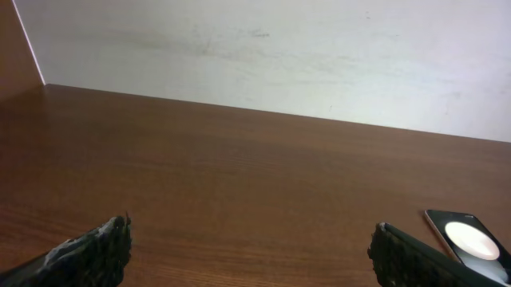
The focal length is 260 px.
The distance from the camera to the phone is 0.314m.
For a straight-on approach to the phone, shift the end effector 0.268m right and 0.180m down.
